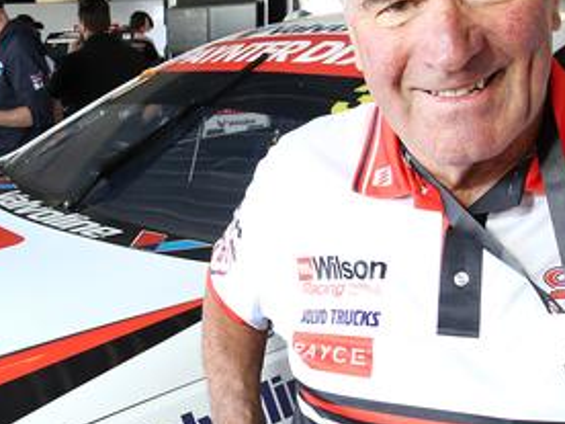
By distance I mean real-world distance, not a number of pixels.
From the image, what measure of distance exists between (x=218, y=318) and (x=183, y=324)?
29cm

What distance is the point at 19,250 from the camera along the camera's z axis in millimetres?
1805

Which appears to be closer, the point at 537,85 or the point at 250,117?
the point at 537,85

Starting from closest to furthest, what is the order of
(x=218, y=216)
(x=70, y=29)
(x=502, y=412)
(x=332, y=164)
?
(x=502, y=412) → (x=332, y=164) → (x=218, y=216) → (x=70, y=29)

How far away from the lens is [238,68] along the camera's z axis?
2.32m

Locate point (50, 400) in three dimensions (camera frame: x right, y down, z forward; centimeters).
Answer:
(-34, 27, 130)

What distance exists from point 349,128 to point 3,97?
12.5 feet

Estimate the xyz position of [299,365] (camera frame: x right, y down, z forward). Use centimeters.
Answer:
(2, 17, 99)

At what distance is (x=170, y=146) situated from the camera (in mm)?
2232

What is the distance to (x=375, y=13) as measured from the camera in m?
0.92

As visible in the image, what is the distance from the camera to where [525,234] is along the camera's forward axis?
894mm

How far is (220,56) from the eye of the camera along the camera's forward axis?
97.1 inches

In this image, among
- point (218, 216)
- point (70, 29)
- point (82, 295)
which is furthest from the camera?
point (70, 29)

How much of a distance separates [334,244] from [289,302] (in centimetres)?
10

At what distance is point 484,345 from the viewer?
86cm

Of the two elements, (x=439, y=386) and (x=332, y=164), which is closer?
(x=439, y=386)

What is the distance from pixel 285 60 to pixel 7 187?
789 millimetres

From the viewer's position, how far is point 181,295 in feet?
5.09

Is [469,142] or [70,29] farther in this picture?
[70,29]

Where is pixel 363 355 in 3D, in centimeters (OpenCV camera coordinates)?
(8, 14, 92)

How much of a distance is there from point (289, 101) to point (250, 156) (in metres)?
0.15

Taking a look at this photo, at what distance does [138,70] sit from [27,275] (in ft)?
10.7

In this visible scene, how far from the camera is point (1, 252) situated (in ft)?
5.91
